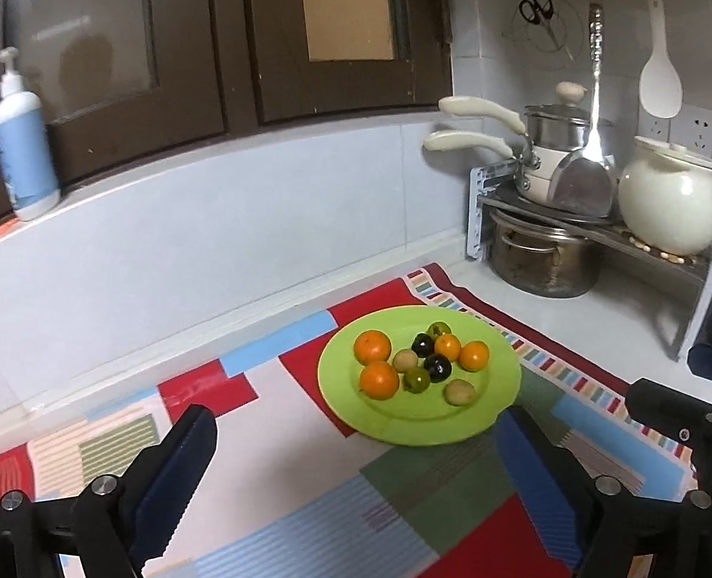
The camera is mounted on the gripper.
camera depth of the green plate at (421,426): 0.327 m
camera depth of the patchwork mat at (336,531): 0.253 m
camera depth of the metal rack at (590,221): 0.427 m
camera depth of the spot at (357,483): 0.293 m
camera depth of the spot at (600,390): 0.346 m
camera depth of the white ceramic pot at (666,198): 0.312 m
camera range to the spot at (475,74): 0.534 m
